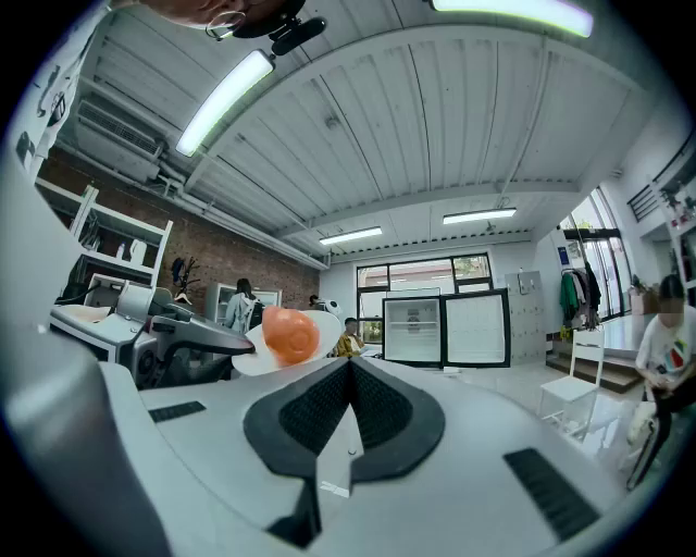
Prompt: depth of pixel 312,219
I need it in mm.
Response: 2851 millimeters.

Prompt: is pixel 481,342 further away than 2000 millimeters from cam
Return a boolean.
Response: False

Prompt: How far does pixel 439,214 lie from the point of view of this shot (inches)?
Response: The depth is 103.3 inches.

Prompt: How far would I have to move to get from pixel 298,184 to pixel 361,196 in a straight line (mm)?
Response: ~936 millimeters

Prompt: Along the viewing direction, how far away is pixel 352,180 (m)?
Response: Its depth is about 2.017 meters.

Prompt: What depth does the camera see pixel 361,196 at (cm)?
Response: 232.2 centimeters from the camera.

